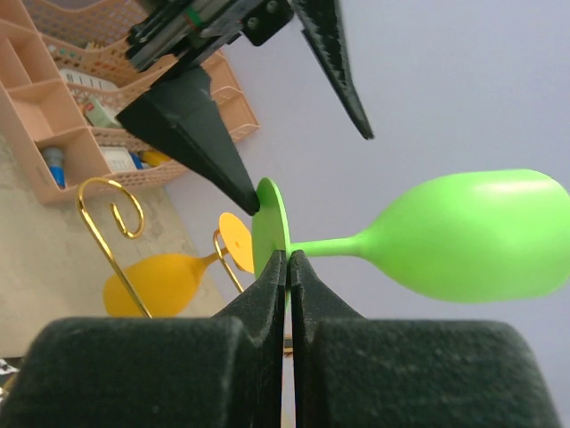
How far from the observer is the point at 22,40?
0.523 m

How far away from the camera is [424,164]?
69.5 centimetres

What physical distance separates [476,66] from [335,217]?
39.0 centimetres

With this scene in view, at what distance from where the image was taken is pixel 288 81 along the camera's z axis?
729mm

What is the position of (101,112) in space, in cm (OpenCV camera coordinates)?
(-33.9, -19.0, 62.1)

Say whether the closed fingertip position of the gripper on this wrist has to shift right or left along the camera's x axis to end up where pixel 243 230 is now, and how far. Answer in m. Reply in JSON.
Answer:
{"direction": "left", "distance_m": 0.055}

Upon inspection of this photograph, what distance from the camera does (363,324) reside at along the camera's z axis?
34 millimetres

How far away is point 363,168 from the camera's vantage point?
0.726 meters

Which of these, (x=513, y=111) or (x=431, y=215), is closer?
(x=431, y=215)

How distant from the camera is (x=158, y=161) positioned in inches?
30.45

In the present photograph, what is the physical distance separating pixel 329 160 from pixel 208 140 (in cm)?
57.9

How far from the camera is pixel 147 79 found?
2.182 feet

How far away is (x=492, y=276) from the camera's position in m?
0.173

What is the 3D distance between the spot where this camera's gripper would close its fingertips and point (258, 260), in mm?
48

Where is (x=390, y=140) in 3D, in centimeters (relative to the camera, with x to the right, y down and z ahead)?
(20.0, -15.7, 70.1)

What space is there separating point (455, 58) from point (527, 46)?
4.66 inches

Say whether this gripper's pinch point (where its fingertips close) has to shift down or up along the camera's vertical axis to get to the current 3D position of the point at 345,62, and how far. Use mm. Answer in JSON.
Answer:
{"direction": "up", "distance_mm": 83}

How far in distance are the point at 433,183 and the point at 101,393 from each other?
0.192m

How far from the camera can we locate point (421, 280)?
18.2 cm

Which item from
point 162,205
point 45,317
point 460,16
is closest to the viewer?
point 45,317

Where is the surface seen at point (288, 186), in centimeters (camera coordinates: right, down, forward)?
(-0.6, -7.0, 76.7)

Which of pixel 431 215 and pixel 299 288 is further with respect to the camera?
pixel 431 215

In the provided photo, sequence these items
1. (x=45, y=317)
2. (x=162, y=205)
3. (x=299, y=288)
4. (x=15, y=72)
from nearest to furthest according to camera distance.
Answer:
(x=299, y=288) → (x=45, y=317) → (x=15, y=72) → (x=162, y=205)

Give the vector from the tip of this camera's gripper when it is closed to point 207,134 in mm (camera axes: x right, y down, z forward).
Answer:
(-42, -60, 34)

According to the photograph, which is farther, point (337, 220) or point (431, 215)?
point (337, 220)

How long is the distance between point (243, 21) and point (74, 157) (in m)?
0.430

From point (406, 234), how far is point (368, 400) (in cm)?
15.9
